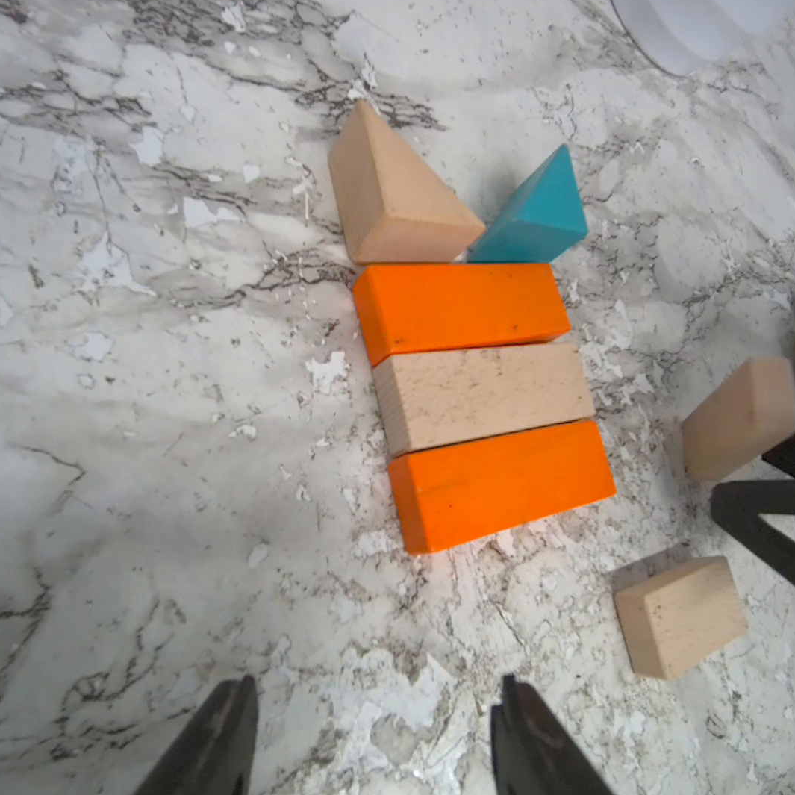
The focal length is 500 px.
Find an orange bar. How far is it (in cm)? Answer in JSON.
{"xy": [469, 490], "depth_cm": 16.1}
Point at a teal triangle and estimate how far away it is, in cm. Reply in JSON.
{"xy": [539, 225], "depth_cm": 18.7}
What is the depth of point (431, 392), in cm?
16.4
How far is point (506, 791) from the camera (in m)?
0.09
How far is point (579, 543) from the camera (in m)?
0.20
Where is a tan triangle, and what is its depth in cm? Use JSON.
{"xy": [404, 216], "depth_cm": 15.8}
